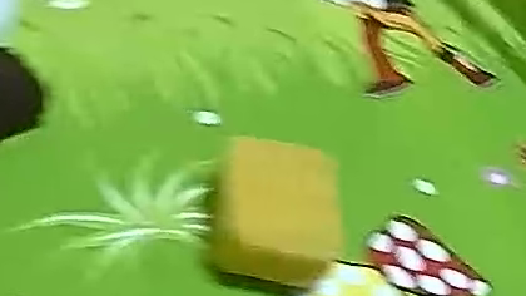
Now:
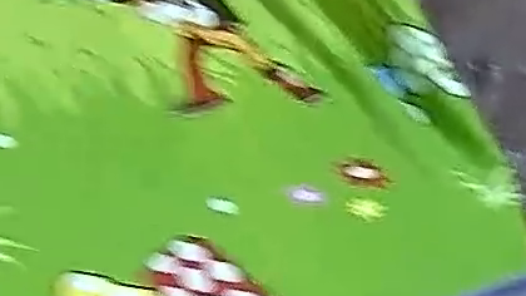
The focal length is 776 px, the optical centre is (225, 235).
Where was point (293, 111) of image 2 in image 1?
[472, 94]
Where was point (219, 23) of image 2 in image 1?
[390, 4]
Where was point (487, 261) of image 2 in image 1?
out of view
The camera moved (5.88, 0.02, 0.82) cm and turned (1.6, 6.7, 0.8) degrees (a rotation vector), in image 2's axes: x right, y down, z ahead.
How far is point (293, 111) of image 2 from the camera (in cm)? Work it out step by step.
Same point in image 1: (472, 94)
Lens distortion: too large to triangulate
Estimated depth ≈ 49.1 cm
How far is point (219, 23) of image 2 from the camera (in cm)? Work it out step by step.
Same point in image 1: (390, 4)
Lens distortion: too large to triangulate
Estimated depth ≈ 54.8 cm
